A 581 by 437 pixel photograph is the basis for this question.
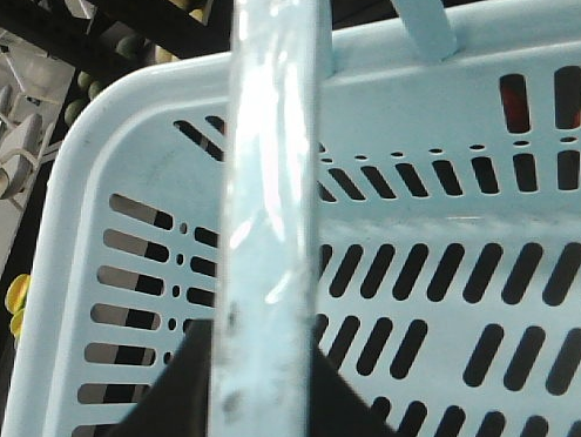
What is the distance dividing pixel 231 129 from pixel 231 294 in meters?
0.026

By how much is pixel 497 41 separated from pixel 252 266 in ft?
0.448

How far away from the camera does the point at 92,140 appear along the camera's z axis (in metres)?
0.230

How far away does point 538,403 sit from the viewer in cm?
28.0

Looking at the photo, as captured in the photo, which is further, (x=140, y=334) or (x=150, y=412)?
(x=140, y=334)

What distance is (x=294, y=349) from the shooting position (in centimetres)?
7.9

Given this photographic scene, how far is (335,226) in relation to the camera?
1.124 feet

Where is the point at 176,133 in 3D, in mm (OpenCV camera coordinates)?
(-50, -37, 249)

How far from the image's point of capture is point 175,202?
0.283 metres

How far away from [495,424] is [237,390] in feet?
0.815

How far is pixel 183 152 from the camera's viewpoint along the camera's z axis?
260mm

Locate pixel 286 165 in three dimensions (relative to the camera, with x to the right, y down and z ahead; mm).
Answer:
(-1, -8, 86)

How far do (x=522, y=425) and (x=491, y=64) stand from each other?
0.578ft

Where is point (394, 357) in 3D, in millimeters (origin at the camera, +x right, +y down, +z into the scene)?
(55, 74, 316)

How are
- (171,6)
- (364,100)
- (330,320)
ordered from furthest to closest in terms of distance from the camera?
(171,6)
(330,320)
(364,100)

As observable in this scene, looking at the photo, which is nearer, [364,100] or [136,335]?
[364,100]

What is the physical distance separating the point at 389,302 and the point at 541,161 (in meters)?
0.113

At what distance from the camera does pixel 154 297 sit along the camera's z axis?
0.928 ft

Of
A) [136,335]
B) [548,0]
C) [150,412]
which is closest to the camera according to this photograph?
[150,412]

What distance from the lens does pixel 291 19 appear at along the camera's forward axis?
92 millimetres

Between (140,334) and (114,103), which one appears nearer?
(114,103)

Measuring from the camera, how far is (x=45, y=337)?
217mm

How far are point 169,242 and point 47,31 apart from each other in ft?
2.013
